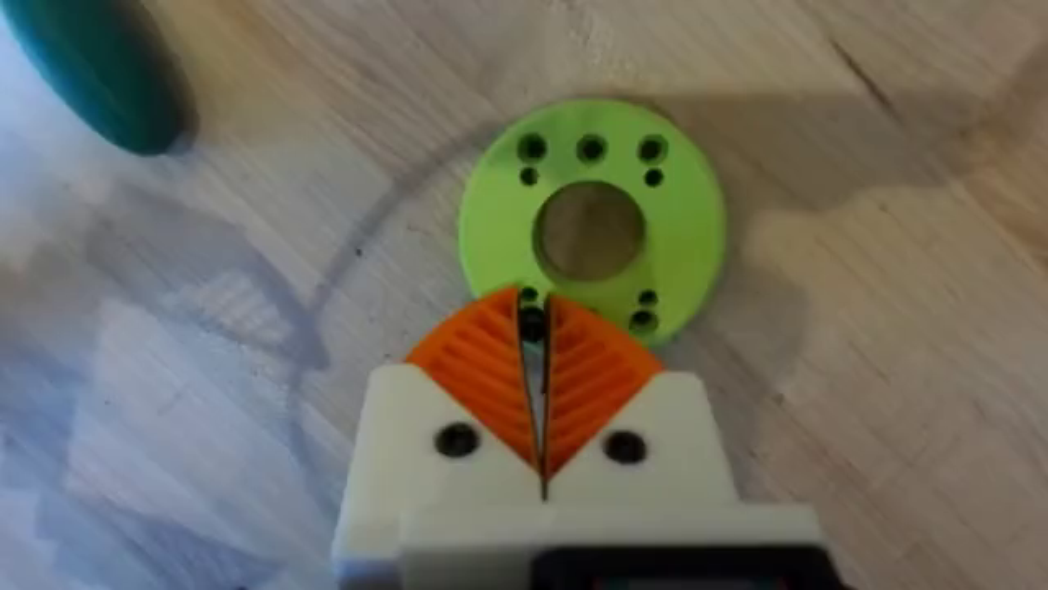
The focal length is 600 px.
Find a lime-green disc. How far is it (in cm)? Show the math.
Location: (645, 158)
Edges: (471, 177), (725, 247)
Size in the image = √((725 - 471)² + (247 - 177)²) = 263 px
Actual size ≈ 8.6 cm
Distance from the camera = focal length · actual size / size in the image = 600 · 8.6 / 263 = 19.6 cm
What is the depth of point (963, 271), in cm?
21.0
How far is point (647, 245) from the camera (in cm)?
19.8
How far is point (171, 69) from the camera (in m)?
0.216
